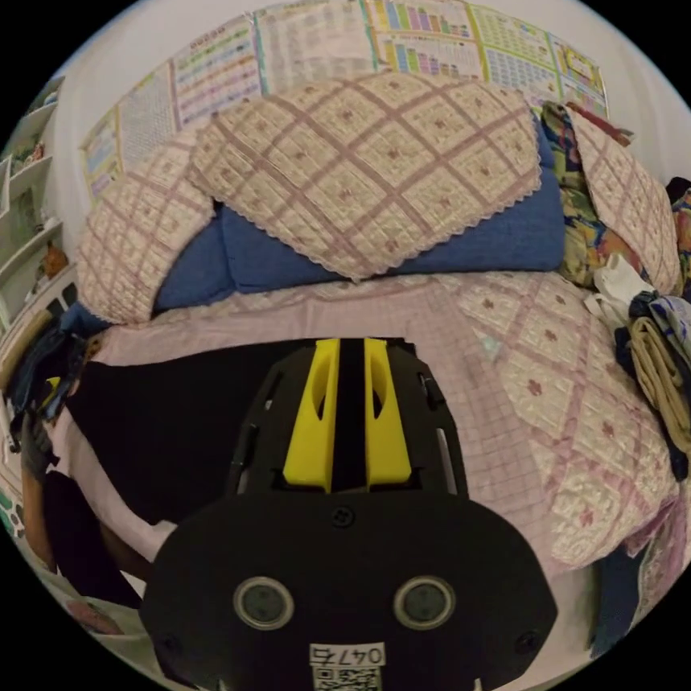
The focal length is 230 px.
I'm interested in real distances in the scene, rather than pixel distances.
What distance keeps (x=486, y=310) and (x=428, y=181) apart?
365mm

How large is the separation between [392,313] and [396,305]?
0.111ft

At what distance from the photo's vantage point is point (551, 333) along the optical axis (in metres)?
0.40

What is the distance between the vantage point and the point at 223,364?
47.7cm

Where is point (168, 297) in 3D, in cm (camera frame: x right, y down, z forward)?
(-68.3, -18.0, 70.7)

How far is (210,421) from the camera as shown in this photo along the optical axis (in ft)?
1.22

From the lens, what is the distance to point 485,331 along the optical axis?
0.45 m

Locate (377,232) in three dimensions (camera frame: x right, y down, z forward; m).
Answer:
(0.078, -0.287, 0.525)

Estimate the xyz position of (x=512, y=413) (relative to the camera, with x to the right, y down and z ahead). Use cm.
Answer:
(24.9, 10.4, 27.1)

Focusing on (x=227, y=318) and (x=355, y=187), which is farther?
(x=227, y=318)

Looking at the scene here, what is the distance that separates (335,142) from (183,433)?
770 mm

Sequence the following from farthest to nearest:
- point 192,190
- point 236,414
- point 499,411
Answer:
point 192,190, point 236,414, point 499,411

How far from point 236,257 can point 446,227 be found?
2.104 ft

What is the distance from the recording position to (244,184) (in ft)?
1.77

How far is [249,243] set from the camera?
604mm

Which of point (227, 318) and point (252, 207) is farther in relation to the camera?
point (227, 318)

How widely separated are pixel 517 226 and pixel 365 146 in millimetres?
477

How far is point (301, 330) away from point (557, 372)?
577 millimetres

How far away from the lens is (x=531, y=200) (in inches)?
17.13

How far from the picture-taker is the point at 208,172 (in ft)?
1.78

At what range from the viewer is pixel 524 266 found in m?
0.55

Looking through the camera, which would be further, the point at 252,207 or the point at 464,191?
the point at 252,207

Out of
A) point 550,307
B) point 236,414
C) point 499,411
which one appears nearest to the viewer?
point 499,411
